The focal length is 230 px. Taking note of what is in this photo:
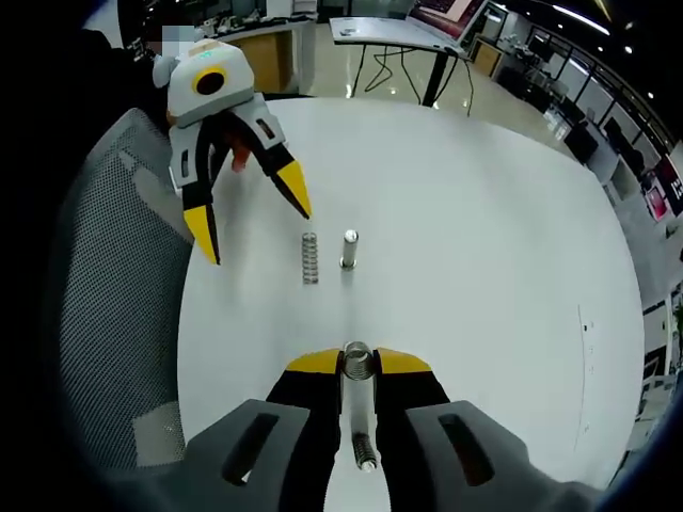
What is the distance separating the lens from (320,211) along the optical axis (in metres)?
0.258

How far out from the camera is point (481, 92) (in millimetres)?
2195

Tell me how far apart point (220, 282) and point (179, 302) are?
3.13 inches

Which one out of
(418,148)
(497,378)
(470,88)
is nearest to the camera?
(497,378)

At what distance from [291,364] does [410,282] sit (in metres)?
0.167

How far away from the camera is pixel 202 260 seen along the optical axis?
221 millimetres

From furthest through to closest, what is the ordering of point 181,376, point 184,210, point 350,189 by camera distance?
point 350,189
point 181,376
point 184,210

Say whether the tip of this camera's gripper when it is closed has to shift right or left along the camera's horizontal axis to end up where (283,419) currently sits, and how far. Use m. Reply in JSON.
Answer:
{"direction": "left", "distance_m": 0.023}

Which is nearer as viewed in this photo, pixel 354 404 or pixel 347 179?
pixel 354 404

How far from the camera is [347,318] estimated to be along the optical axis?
0.209 m

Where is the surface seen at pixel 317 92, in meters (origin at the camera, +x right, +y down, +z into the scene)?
(-0.304, -1.514, 1.735)

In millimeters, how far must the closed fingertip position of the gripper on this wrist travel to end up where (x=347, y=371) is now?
19

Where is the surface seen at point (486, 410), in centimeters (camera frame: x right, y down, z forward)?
(14.9, 17.3, 16.8)

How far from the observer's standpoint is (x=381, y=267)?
0.768 feet

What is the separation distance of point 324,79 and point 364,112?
2.205 m

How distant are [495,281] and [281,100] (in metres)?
0.489

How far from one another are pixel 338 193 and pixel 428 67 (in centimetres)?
342.2

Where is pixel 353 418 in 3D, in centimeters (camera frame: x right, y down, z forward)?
(0.4, 15.3, 16.7)

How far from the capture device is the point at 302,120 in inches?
13.42

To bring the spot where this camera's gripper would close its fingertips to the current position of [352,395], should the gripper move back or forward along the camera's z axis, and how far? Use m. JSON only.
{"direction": "forward", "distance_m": 0.051}

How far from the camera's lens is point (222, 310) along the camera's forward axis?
201 millimetres

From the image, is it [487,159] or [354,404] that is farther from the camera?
[487,159]

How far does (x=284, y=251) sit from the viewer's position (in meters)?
0.234

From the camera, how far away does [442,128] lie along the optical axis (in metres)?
0.362

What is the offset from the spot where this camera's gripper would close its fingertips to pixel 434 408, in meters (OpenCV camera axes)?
(0.022, -0.014, -0.072)

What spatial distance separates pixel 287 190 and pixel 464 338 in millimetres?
226

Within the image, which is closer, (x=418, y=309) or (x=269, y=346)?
(x=269, y=346)
